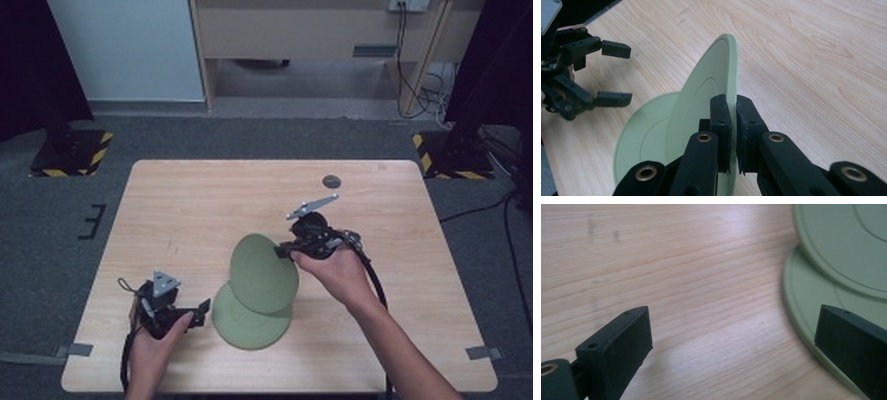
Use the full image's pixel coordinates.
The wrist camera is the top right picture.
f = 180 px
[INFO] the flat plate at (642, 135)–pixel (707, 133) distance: 188 millimetres
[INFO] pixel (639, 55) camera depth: 309 millimetres
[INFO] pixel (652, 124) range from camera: 239 millimetres
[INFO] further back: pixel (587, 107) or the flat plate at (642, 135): the flat plate at (642, 135)
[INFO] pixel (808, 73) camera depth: 235 millimetres
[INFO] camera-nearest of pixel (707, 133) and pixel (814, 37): pixel (707, 133)
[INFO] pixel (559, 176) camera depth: 247 millimetres
